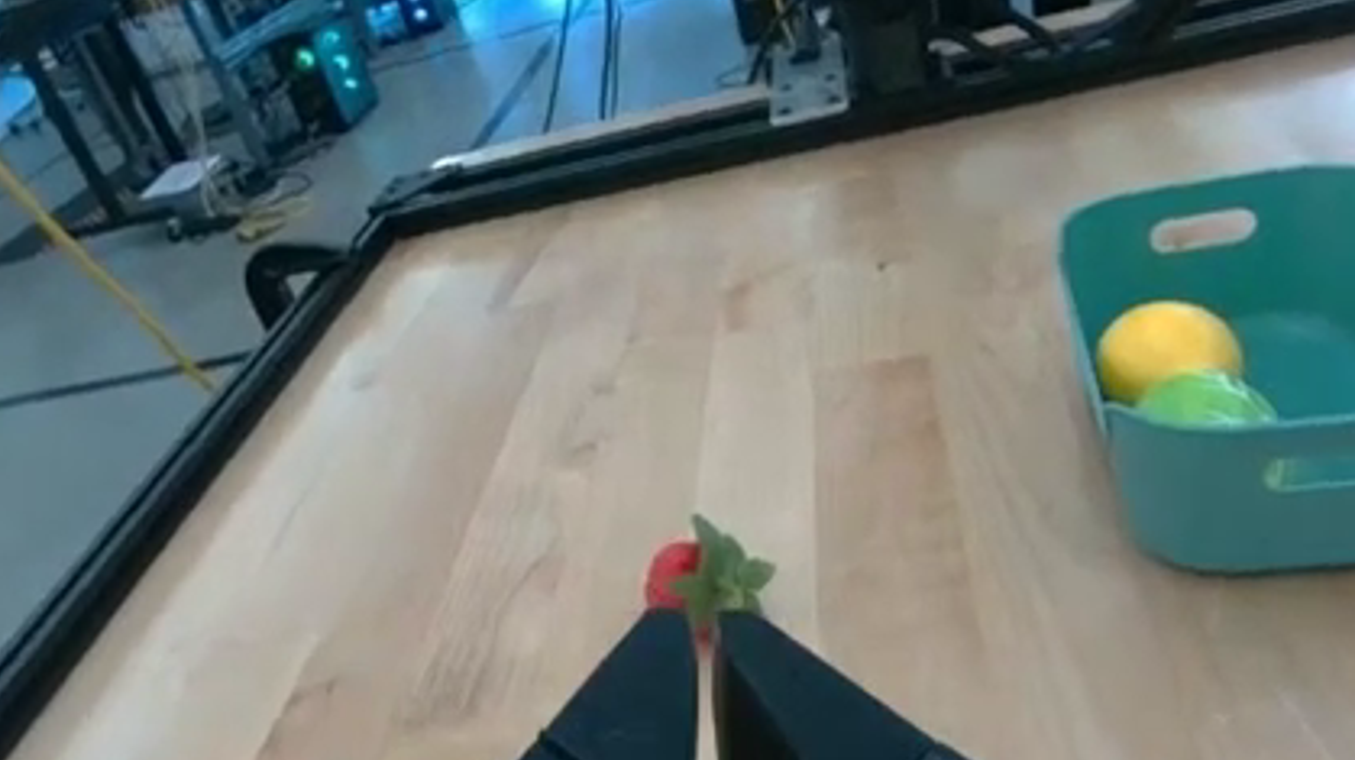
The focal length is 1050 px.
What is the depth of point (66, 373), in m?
3.322
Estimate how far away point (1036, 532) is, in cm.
33.4
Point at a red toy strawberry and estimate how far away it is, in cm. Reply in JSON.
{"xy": [709, 580], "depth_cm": 32.8}
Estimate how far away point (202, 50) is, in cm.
418.9
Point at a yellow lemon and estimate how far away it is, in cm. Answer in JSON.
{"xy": [1169, 341], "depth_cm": 32.9}
